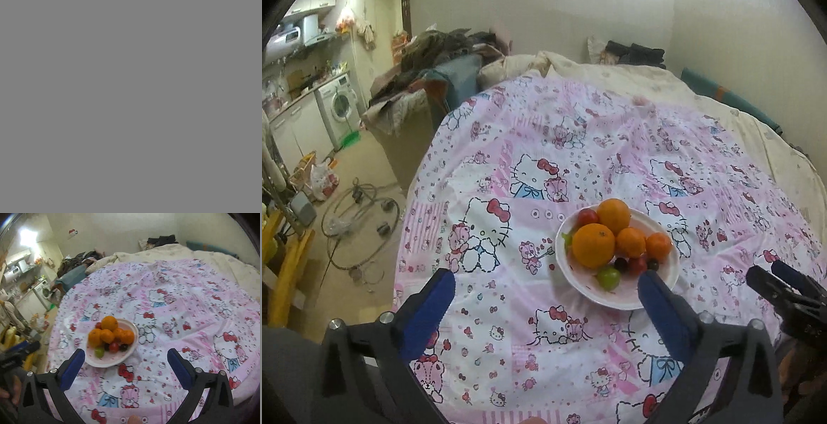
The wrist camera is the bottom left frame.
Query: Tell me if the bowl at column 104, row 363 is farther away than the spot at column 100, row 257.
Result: no
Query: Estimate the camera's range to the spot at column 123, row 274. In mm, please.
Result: 663 mm
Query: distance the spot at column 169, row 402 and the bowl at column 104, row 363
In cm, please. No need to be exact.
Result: 20 cm
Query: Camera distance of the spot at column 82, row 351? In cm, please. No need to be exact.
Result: 10 cm
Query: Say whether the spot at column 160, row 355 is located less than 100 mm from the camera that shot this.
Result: no
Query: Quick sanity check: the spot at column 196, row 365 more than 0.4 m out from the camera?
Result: no
